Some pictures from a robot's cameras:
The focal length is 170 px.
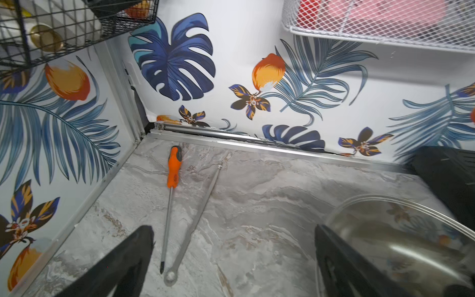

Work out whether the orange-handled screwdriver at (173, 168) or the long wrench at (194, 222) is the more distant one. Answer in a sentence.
Of the orange-handled screwdriver at (173, 168) and the long wrench at (194, 222), the one farther from the camera is the orange-handled screwdriver.

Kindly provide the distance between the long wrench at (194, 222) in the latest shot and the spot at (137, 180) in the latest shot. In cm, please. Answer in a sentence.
Going straight from the long wrench at (194, 222) in the latest shot to the spot at (137, 180) in the latest shot covers 17.5 cm.

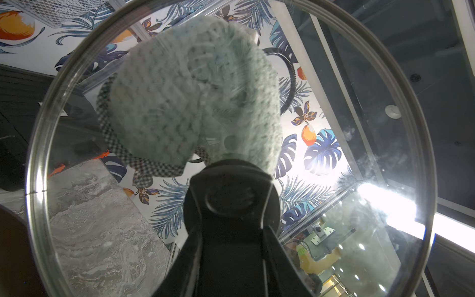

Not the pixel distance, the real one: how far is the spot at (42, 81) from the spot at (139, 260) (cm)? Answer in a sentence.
The distance from the spot at (42, 81) to the spot at (139, 260) is 59.8 cm.

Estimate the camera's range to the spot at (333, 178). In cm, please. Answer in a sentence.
The z-distance from the camera to the spot at (333, 178) is 86.3 cm.

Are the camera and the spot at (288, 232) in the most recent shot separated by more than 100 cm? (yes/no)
no

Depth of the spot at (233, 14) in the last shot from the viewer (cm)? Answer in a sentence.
In camera coordinates, the spot at (233, 14) in the last shot has a depth of 70.5 cm.

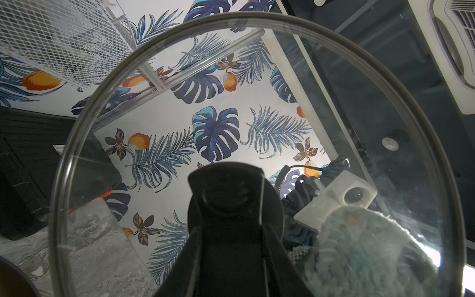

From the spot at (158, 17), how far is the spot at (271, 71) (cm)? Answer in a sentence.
The segment joining the spot at (158, 17) and the spot at (271, 71) has a length of 54.8 cm.

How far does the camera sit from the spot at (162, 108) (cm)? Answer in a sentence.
The distance from the camera to the spot at (162, 108) is 74.6 cm.

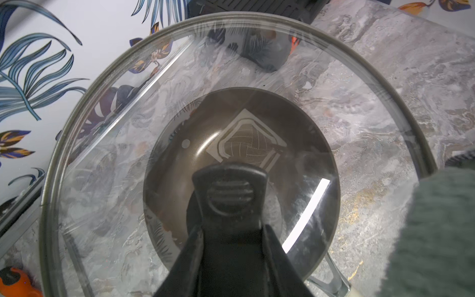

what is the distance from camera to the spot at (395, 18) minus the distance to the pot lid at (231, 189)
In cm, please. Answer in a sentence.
The depth gap between the pot lid at (231, 189) and the farther spot at (395, 18) is 32.2 cm.

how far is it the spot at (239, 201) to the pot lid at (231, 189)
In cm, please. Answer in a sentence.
The distance from the spot at (239, 201) to the pot lid at (231, 189) is 0.6 cm.

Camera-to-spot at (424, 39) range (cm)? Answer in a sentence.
Judging by eye, the spot at (424, 39) is 38.5 cm from the camera.

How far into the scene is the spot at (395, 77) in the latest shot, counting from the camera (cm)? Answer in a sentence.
The spot at (395, 77) in the latest shot lies at roughly 37.1 cm from the camera.

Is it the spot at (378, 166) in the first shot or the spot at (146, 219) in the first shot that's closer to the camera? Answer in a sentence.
Comparing the spot at (378, 166) in the first shot and the spot at (146, 219) in the first shot, the smaller distance from the camera belongs to the spot at (146, 219) in the first shot.

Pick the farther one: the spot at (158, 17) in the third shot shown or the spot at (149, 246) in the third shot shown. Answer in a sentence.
Comparing the spot at (158, 17) in the third shot shown with the spot at (149, 246) in the third shot shown, the object at greater depth is the spot at (149, 246) in the third shot shown.

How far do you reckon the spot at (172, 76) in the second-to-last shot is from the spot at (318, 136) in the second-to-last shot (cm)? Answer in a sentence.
As the crow flies, the spot at (172, 76) in the second-to-last shot to the spot at (318, 136) in the second-to-last shot is 73.6 cm.

